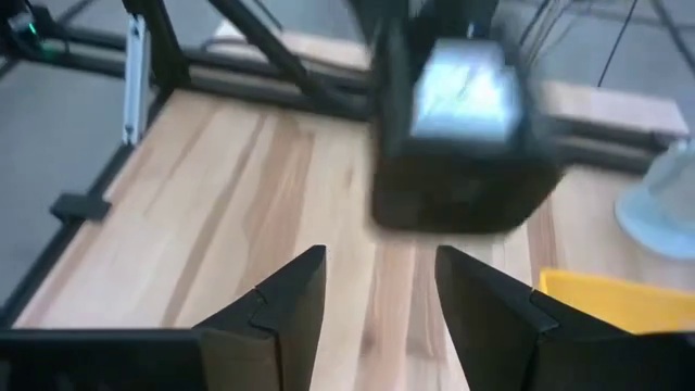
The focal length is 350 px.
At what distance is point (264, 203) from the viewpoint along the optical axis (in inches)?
16.27

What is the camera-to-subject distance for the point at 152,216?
39.4 centimetres

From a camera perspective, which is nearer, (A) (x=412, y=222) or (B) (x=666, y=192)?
(A) (x=412, y=222)

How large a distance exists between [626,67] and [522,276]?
2.280 meters

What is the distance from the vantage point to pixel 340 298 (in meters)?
0.361

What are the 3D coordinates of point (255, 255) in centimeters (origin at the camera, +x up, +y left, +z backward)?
(-6.1, 10.0, -37.8)

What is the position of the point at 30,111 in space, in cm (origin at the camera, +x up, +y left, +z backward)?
(11.5, 42.1, -46.3)

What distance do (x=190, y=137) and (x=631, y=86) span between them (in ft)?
7.641

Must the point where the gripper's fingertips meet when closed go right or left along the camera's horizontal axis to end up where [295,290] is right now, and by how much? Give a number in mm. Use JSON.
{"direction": "left", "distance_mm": 22}

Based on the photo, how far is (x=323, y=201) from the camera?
42.1cm

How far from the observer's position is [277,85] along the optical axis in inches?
19.86

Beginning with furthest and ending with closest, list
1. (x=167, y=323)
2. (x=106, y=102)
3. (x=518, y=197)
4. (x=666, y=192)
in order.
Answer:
(x=106, y=102) → (x=666, y=192) → (x=167, y=323) → (x=518, y=197)

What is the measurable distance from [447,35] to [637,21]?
310.8 cm

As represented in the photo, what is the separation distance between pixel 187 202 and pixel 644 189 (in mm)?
531

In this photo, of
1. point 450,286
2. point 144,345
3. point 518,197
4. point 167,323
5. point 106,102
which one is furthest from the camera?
point 106,102

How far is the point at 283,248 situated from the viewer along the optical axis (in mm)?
385

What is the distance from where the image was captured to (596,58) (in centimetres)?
201.8

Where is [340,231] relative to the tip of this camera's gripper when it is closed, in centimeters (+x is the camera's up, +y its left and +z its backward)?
(-1.9, 2.1, -29.2)

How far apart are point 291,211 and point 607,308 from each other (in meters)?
0.347

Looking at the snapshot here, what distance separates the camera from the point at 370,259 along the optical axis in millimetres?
387

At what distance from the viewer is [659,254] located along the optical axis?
0.412 meters

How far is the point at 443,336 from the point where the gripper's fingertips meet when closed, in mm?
278

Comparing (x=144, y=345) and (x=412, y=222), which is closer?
(x=144, y=345)

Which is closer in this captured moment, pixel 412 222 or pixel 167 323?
pixel 412 222

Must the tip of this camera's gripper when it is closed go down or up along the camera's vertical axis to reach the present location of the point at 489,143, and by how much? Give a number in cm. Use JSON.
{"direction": "up", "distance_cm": 2.7}

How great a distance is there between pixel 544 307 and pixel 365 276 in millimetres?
315

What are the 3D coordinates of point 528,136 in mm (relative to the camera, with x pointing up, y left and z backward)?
(9, -27, -52)
